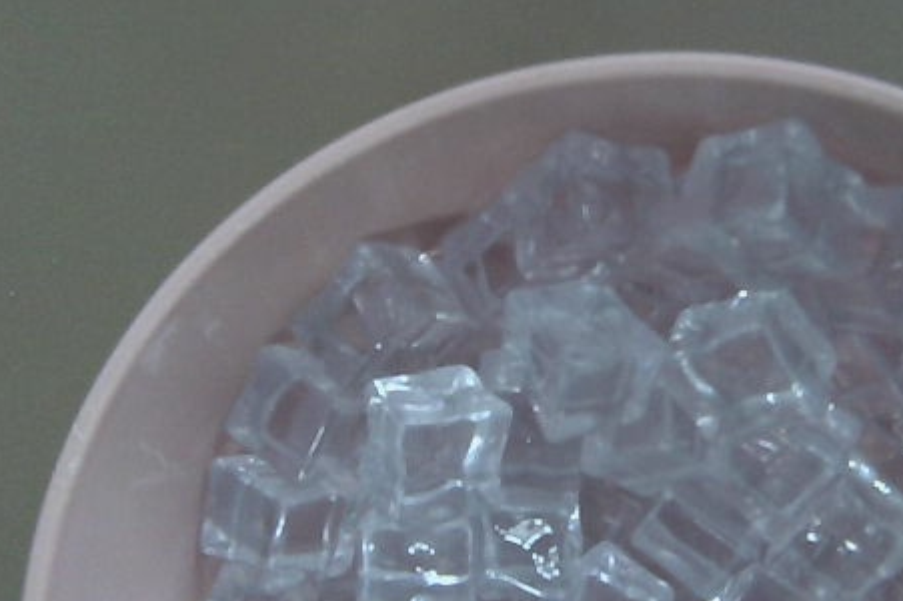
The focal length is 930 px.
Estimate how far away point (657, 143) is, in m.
0.172
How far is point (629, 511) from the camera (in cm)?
19.1
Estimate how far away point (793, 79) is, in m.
0.155
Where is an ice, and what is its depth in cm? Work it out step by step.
Pixel: (437, 427)
Edges: (436, 369), (436, 519)
Size in pixels = 519 - 369 = 150 px
Actual size: about 3.0 cm
Distance = focal length * actual size / size in pixels = 930 * 3.0 / 150 = 18.6 cm
